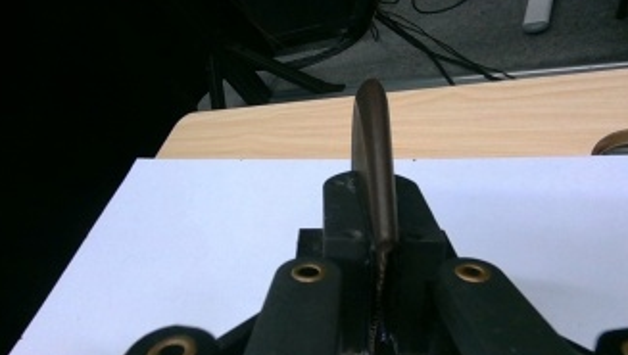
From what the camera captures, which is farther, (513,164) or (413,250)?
(513,164)

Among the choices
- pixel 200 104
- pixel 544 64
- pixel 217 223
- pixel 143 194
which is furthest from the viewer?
pixel 200 104

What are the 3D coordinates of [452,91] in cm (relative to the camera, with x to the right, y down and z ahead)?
(12.9, -8.1, 38.5)

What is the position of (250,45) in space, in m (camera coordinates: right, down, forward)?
(-0.232, -0.489, 1.554)

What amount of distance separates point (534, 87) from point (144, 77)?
1.338 m

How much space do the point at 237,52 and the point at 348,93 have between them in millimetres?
418

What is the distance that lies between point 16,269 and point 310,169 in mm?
1077

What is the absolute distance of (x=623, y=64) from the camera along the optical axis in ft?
3.320

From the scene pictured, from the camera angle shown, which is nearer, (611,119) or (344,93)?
(611,119)

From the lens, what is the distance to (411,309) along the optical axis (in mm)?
77

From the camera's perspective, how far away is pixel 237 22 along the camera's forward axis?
147.1 centimetres

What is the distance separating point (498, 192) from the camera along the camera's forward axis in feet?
0.926

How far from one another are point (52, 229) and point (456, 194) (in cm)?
121.4

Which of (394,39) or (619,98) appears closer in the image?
(619,98)

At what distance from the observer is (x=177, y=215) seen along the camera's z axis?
1.488 ft

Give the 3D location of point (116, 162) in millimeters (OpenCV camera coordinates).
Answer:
(-621, -48, 1336)

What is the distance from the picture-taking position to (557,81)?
333 millimetres

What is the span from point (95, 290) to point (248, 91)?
127.4 cm

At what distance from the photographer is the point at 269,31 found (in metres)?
1.590

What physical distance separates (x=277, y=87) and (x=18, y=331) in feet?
3.825

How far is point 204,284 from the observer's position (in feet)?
1.229

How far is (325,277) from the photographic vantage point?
0.069 m

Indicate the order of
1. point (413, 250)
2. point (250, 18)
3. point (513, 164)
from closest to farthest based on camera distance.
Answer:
point (413, 250) → point (513, 164) → point (250, 18)
